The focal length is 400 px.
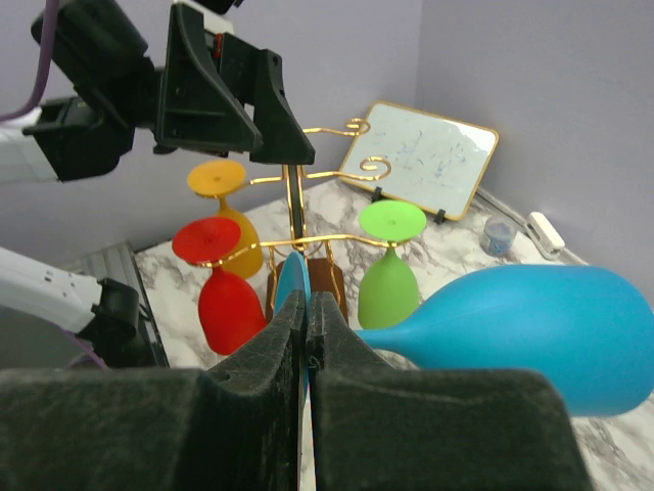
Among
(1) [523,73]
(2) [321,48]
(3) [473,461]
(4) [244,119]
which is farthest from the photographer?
(2) [321,48]

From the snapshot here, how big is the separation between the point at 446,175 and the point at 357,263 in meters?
0.273

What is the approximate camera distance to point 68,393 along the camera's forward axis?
0.109 ft

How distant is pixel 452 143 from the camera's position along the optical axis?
85.7cm

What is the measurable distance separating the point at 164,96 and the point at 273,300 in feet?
1.527

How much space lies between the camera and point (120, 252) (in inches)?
32.37

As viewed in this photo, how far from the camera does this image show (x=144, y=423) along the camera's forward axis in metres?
0.032

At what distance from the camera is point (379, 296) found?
490mm

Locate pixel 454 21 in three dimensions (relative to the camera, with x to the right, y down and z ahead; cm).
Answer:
(25.7, -46.1, 81.6)

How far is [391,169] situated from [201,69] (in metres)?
0.636

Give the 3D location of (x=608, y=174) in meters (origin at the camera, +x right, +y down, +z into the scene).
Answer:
(0.465, -0.121, 0.661)

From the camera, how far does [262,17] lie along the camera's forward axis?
0.711 meters

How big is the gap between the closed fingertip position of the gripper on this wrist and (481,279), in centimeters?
9.1

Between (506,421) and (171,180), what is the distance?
0.858 metres

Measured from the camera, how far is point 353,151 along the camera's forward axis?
930 mm

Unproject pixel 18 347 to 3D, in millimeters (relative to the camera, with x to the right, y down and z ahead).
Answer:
(-522, 168, 669)

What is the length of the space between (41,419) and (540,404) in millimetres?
41

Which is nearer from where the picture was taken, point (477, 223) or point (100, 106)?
point (100, 106)

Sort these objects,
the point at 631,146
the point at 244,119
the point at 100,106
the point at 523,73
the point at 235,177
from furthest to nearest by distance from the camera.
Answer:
the point at 523,73
the point at 631,146
the point at 235,177
the point at 100,106
the point at 244,119

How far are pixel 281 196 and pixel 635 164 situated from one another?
2.209 feet

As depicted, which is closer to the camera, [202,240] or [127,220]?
[202,240]

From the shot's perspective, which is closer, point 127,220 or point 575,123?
point 575,123

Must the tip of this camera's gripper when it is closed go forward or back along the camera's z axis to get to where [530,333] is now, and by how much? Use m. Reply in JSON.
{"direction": "forward", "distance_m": 0.023}

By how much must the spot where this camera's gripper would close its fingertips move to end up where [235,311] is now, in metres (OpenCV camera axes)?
(-0.106, 0.059, 0.336)

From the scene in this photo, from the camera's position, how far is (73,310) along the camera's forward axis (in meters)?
0.510

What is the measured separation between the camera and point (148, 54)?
649mm

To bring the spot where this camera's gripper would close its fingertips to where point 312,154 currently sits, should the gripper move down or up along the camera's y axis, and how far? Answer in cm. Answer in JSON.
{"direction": "up", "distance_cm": 9.3}
